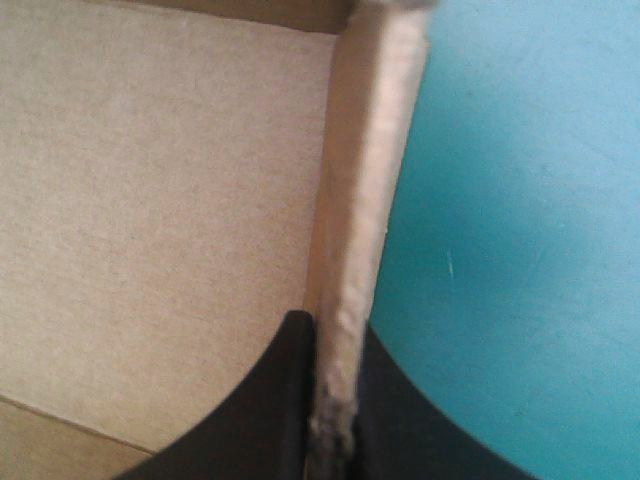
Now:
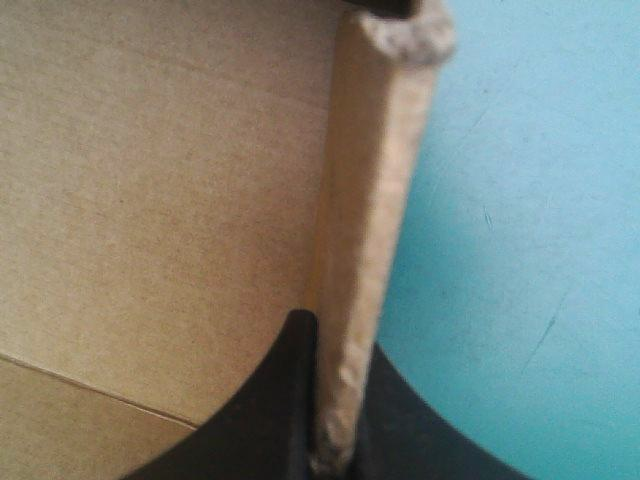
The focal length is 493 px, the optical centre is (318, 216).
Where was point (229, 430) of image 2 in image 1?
on the gripper
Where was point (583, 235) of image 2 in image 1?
[572, 310]
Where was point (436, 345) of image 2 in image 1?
hidden
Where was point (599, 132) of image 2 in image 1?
[623, 169]
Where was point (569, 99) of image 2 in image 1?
[587, 114]
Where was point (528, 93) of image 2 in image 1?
[527, 98]
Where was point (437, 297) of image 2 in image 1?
hidden
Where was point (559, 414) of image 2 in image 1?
out of view
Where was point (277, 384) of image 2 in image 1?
on the gripper
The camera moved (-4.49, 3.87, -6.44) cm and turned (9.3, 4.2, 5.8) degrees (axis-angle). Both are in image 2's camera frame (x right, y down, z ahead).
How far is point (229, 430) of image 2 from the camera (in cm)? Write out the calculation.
In image 1: it moves with the camera, so can't triangulate
Depth ≈ 7.0 cm
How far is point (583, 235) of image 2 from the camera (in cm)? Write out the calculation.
In image 1: (572, 310)
Lens distortion: small
Without the rotation = (572, 310) rotated by (-9.3, -4.2, -5.8) degrees = (549, 366)
Shift in y = 366 - 235 = 131 px
Pixels from centre = 366 - 216 = 150 px
Depth = (focal length * move down - pixels from centre * move ahead) / shift = (493 * 3.87 - 150 * (-6.44)) / 131 = (1907.91 - (-966)) / 131 = 2873.91 / 131 = 21.9 cm
